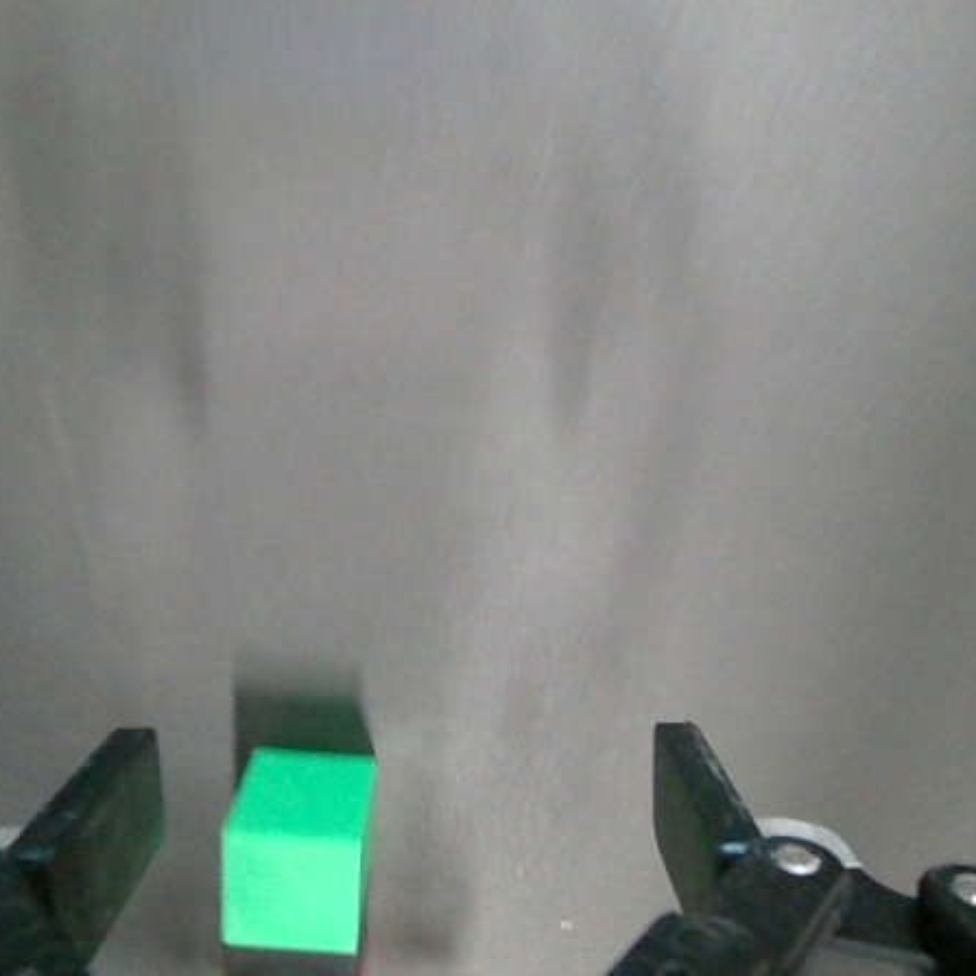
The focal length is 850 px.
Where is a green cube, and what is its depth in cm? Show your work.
Pixel: (298, 822)
Edges: (223, 845), (367, 856)
Size in the image = √((367 − 223)² + (856 − 845)²) = 144 px
True size ≈ 3.5 cm
Depth = focal length × true size ÷ size in the image = 850 × 3.5 ÷ 144 = 20.7 cm
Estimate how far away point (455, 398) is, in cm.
21.2
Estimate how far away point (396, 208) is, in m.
0.199
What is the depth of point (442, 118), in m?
0.193
